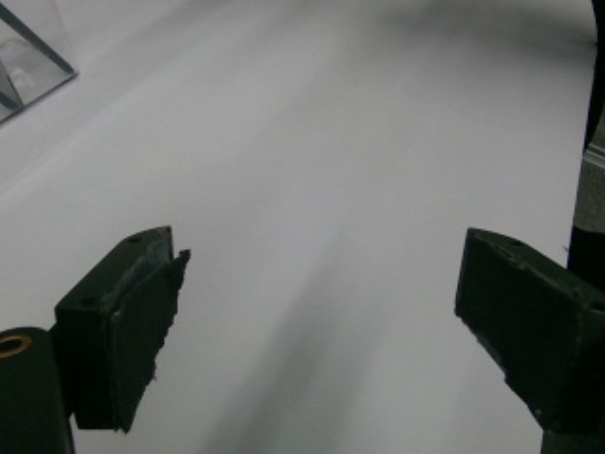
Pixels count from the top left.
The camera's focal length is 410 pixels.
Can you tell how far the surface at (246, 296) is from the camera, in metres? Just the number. 0.19
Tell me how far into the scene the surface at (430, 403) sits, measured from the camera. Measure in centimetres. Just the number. 17
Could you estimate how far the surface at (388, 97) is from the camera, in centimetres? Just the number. 28
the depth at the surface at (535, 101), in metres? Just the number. 0.30
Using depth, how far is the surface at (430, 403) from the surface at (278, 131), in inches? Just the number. 6
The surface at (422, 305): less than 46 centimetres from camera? Yes
